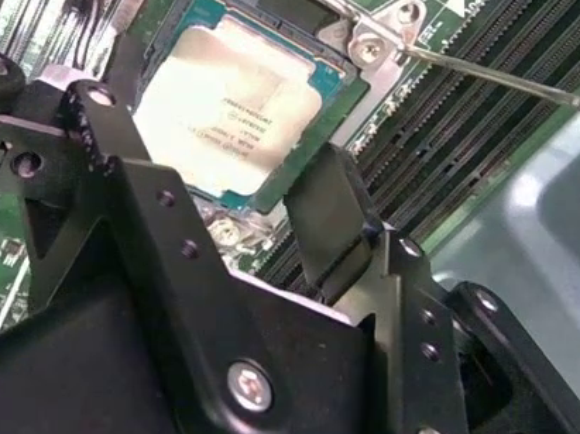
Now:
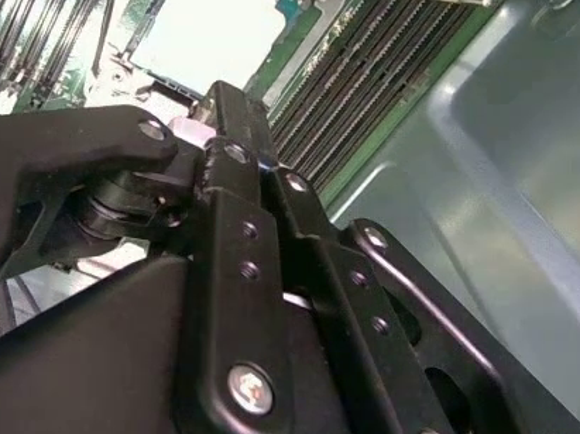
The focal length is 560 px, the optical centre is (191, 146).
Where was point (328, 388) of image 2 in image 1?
on the gripper
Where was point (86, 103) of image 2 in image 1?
hidden
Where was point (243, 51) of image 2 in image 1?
[264, 139]
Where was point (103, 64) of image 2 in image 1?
hidden
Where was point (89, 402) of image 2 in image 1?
on the gripper
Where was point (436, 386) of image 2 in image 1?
on the gripper
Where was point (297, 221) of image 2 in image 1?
on the gripper
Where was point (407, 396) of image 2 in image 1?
on the gripper
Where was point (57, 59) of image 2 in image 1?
hidden
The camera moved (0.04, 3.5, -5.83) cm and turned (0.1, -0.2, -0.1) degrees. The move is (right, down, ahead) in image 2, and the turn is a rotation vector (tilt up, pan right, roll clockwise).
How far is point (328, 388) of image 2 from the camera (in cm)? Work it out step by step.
Same point in image 1: it moves with the camera, so can't triangulate
Estimated depth ≈ 7.8 cm
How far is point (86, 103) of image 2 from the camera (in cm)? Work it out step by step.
Same point in image 1: hidden, so can't triangulate
Estimated depth ≈ 23.3 cm
